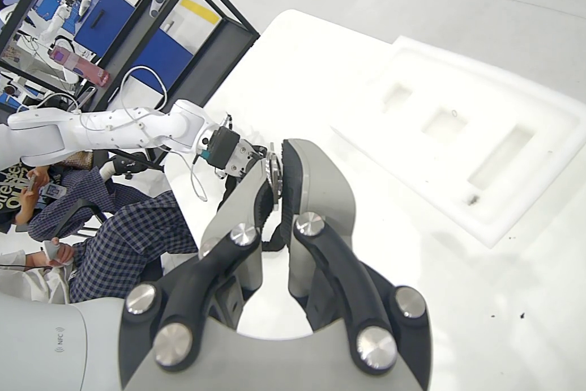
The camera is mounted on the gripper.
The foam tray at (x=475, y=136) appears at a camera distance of 14.2 inches.
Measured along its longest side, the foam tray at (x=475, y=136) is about 11.7 inches.
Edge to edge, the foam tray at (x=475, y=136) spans 8.2 inches.
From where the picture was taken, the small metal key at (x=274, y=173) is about 4.6 inches away.
